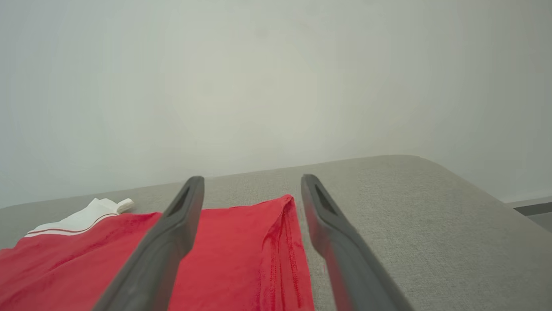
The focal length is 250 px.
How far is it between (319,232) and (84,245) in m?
0.363

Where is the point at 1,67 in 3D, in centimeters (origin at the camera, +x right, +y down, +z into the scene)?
(-69.5, -22.7, 57.2)

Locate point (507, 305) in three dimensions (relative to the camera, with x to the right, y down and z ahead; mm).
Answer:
(192, 123, 193)

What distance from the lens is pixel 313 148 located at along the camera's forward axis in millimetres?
662

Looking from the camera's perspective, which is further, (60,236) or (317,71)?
(317,71)

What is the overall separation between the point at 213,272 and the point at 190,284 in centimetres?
2.6

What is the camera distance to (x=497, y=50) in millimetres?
597

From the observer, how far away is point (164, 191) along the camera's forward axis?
449 mm

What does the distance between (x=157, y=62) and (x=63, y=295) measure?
515 mm

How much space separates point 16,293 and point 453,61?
88.3cm

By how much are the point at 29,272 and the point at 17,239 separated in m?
0.113

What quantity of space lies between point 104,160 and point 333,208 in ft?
2.471

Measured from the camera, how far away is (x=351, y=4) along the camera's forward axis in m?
0.566

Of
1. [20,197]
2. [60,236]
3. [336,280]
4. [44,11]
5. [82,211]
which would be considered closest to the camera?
[336,280]

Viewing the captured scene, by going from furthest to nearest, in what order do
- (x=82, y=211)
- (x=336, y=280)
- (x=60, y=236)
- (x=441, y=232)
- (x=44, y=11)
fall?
(x=44, y=11) > (x=82, y=211) > (x=60, y=236) > (x=441, y=232) > (x=336, y=280)

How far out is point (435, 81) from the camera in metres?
0.618

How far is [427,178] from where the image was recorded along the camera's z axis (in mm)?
413

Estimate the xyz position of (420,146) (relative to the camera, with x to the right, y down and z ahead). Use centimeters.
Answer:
(38.1, -2.4, 66.8)

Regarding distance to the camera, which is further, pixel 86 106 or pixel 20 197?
pixel 20 197

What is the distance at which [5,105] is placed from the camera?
59.7 centimetres

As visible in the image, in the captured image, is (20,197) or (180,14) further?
(20,197)

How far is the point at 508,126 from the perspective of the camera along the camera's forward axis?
650 mm

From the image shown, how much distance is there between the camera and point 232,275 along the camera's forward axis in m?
0.244
